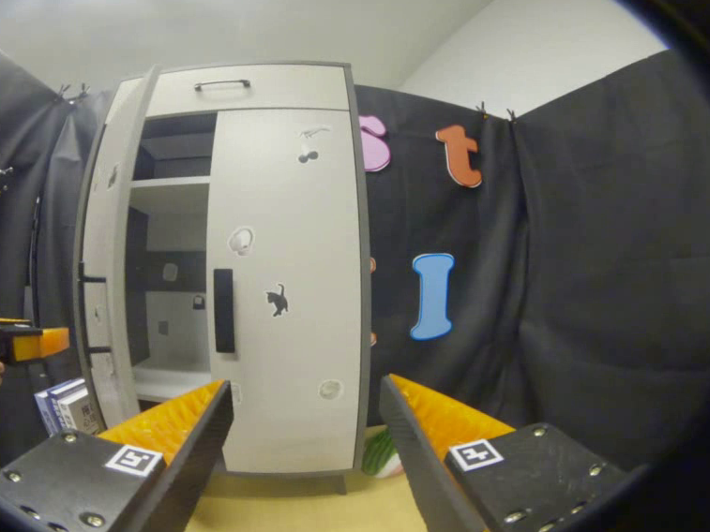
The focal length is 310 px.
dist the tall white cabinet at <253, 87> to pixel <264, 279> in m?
Around 0.432 metres
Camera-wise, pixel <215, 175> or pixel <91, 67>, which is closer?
Pixel <215, 175>
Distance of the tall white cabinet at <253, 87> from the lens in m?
Around 0.473 metres
